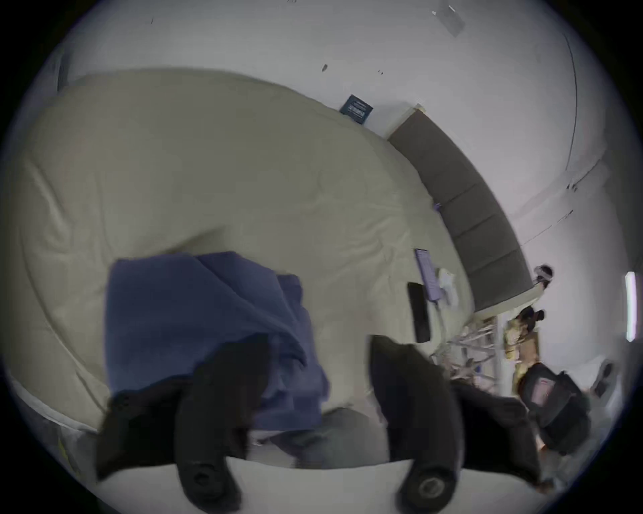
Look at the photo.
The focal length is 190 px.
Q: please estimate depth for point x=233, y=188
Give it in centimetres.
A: 26.4
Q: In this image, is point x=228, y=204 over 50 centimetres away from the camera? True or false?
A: False.
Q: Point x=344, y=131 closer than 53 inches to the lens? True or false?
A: True.
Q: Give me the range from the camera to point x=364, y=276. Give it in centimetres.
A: 34.7
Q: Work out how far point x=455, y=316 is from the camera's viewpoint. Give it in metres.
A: 0.507
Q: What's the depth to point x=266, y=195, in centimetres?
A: 29.6
